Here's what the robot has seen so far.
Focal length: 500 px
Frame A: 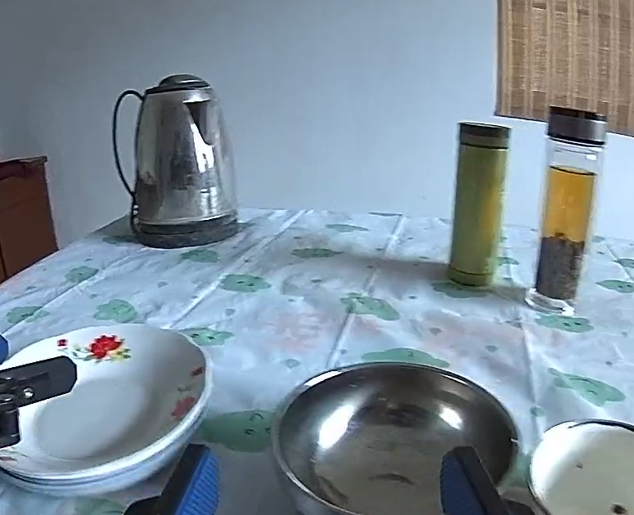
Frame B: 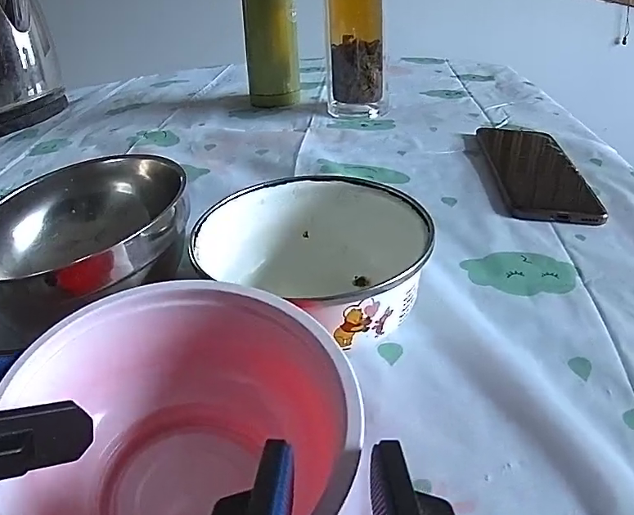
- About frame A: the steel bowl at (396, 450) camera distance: 28 cm
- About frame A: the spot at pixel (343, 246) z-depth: 69 cm
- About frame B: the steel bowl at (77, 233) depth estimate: 28 cm
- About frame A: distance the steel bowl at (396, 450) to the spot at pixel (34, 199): 255 cm
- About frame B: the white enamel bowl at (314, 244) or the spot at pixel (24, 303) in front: The spot at pixel (24, 303)
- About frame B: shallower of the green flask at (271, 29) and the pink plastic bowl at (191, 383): The pink plastic bowl
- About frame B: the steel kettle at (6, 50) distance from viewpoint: 59 cm
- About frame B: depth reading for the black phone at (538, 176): 36 cm
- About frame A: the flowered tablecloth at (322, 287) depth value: 56 cm
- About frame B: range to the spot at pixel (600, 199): 35 cm
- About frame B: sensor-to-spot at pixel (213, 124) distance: 51 cm
